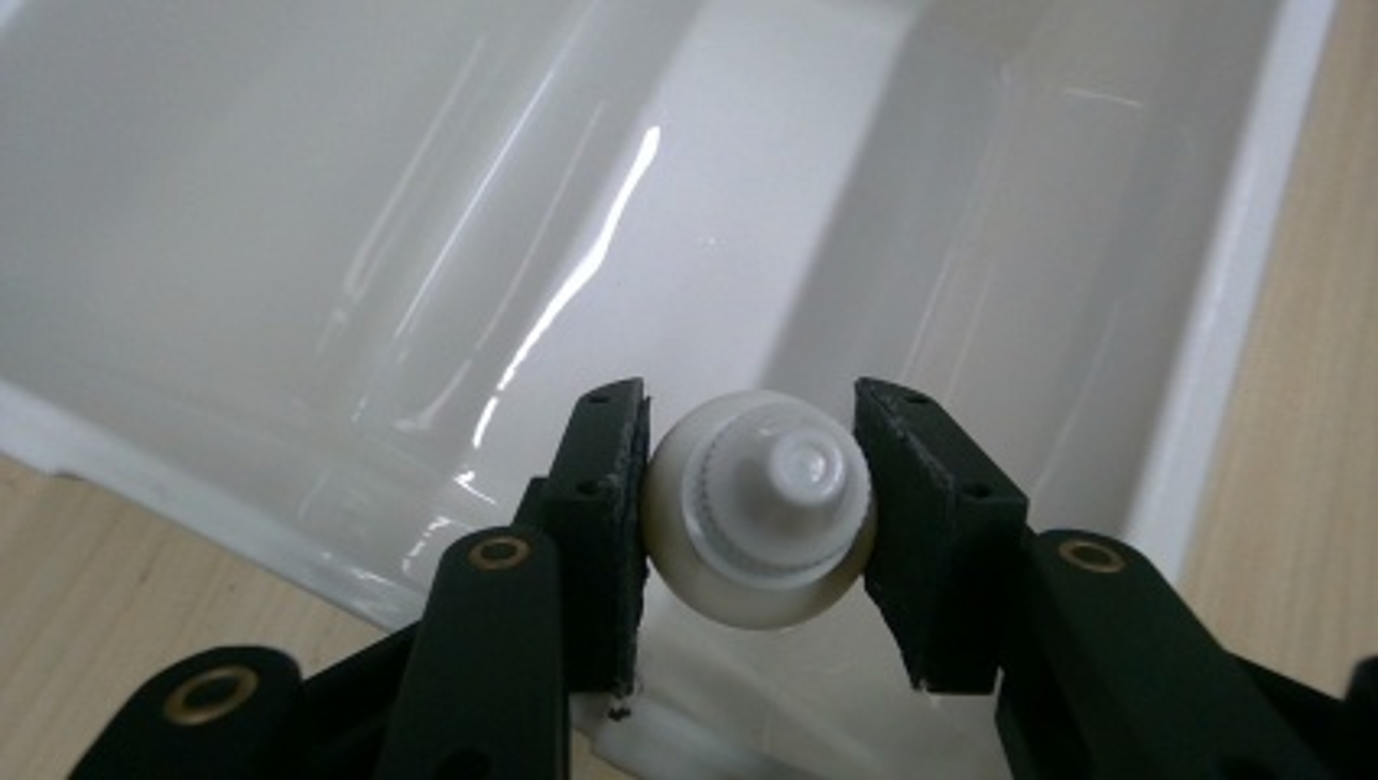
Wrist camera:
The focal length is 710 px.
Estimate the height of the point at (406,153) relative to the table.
23 mm
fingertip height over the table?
101 mm
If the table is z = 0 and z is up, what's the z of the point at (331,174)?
44 mm
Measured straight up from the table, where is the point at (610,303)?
0 mm
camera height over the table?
213 mm
